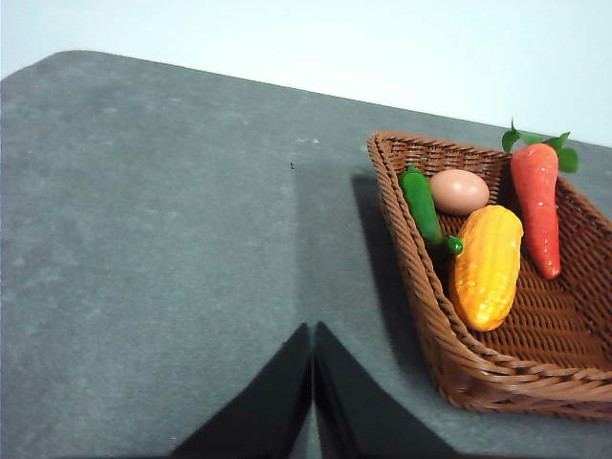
Operator: i need the depth for point 83,248
1) 64.3 centimeters
2) 44.9 centimeters
3) 21.9 centimeters
4) 31.4 centimeters
Robot: 4)
Operator: What's the as-the-crow-flies distance from point 416,360 to point 59,19?
1) 139.4 centimeters
2) 70.9 centimeters
Robot: 2)
Operator: Who's closer to the camera, point 588,222 or point 59,19?
1) point 59,19
2) point 588,222
Robot: 2)
Operator: What depth does the camera see point 448,81 at?
1) 240.7 centimeters
2) 72.9 centimeters
3) 437.5 centimeters
4) 132.5 centimeters
Robot: 2)
